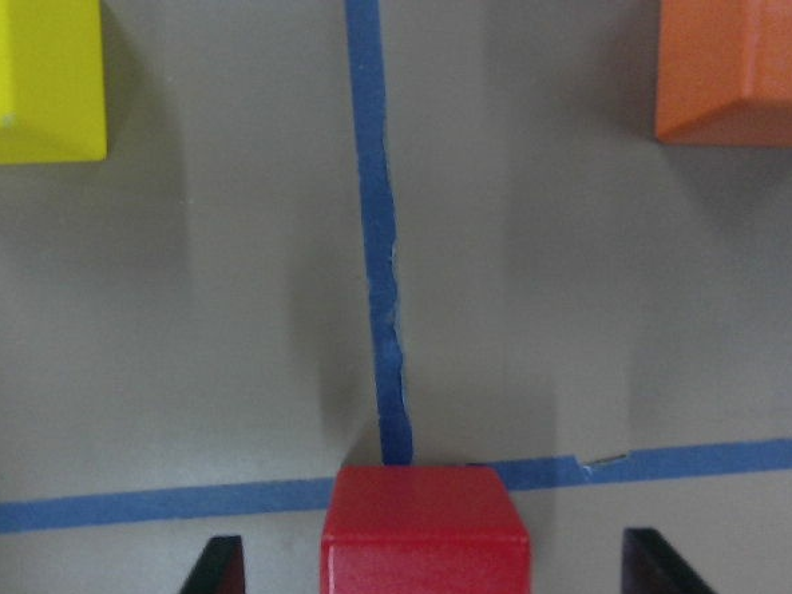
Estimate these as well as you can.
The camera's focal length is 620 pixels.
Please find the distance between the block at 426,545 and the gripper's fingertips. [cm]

1.8 cm

